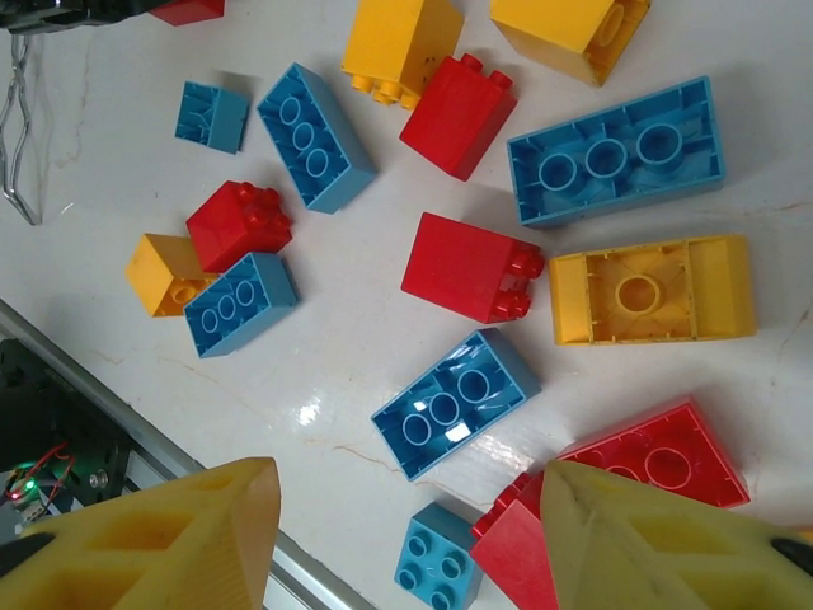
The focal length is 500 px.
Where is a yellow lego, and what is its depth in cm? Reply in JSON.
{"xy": [402, 38], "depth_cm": 19.3}
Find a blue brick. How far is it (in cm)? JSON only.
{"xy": [644, 151], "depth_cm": 16.1}
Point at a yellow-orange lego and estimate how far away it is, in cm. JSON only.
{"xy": [165, 273], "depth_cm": 27.5}
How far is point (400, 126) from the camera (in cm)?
23.0
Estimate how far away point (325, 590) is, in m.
0.26
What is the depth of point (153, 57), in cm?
33.2
